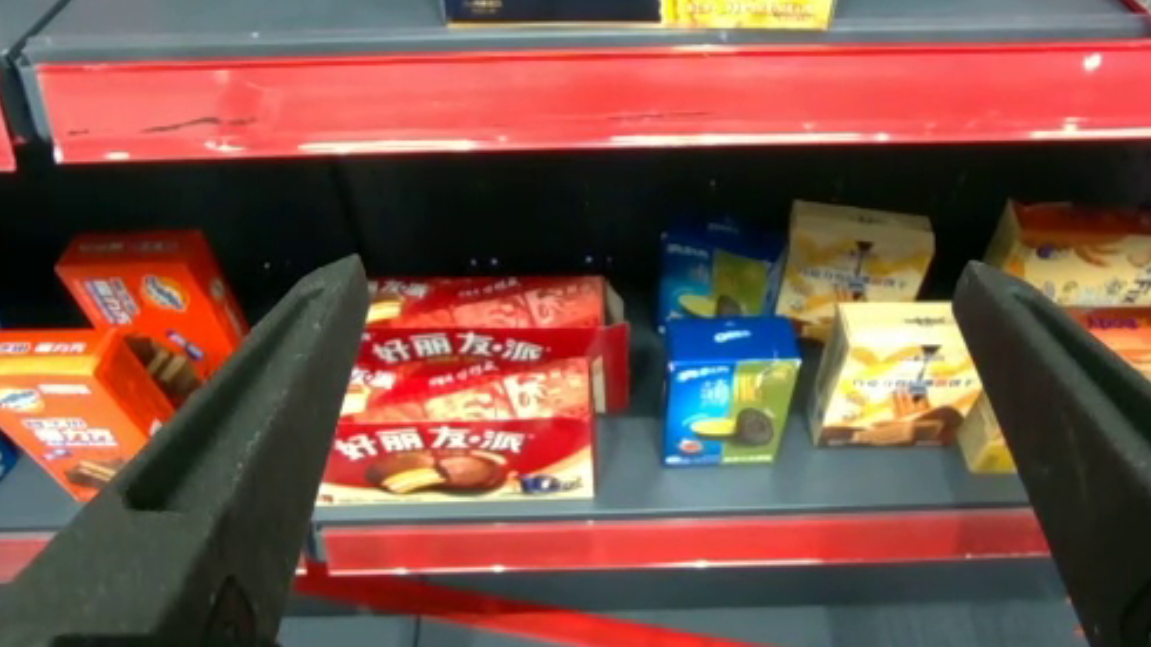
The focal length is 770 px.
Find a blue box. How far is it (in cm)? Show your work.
Location: (734, 355)
Endpoints: (669, 391), (793, 391)
Size in the image = 793 - 669 = 124 px
Actual size ≈ 9.7 cm
Depth = focal length * actual size / size in the image = 770 * 9.7 / 124 = 60.2 cm
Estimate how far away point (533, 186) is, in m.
0.714
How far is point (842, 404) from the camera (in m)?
0.627
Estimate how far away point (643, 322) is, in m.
0.750
